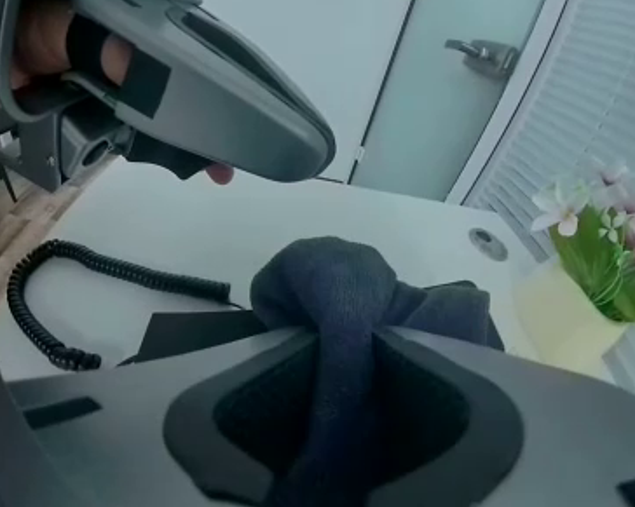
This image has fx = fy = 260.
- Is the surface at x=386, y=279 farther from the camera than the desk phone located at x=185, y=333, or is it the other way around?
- the desk phone located at x=185, y=333
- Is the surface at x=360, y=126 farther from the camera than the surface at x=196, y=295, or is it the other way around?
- the surface at x=360, y=126
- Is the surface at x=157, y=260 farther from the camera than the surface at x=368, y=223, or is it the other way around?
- the surface at x=368, y=223
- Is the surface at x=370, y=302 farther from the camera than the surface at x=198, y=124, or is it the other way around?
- the surface at x=370, y=302
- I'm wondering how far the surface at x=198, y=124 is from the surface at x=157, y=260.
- 17.3 cm
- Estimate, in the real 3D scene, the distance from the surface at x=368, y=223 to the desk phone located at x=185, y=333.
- 23.2 cm
